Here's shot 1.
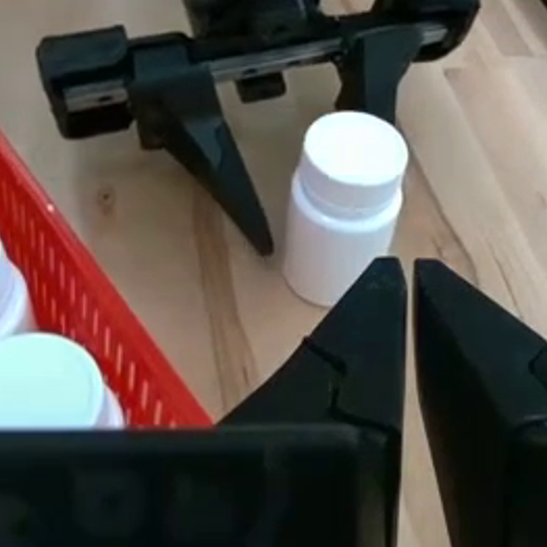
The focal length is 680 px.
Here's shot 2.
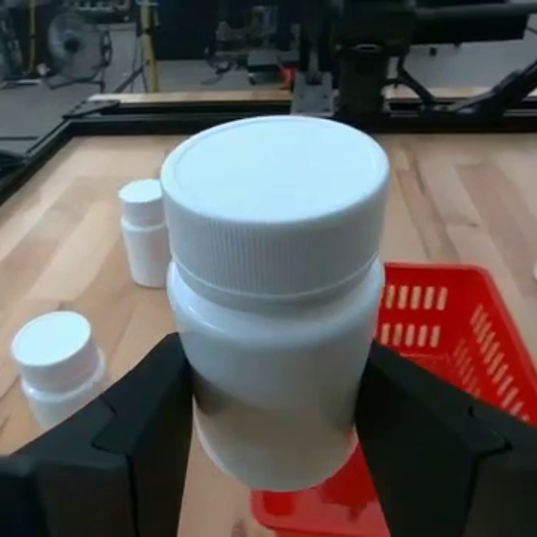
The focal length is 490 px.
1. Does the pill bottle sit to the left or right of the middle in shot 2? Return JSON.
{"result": "left"}
